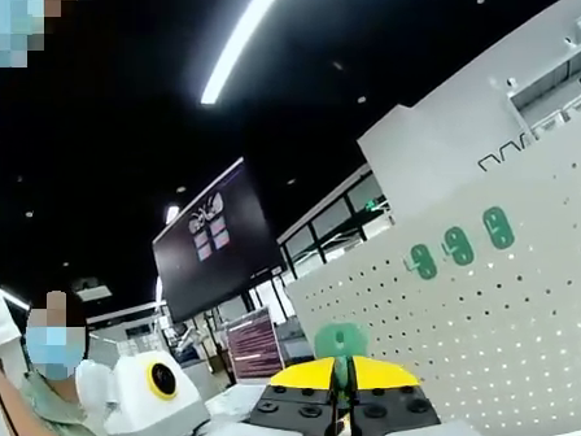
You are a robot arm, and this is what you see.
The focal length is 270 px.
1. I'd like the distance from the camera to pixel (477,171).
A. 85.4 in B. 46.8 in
A. 85.4 in
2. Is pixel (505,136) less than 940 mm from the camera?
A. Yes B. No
B. No
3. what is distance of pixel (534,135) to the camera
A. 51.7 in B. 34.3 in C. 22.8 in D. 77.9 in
A. 51.7 in
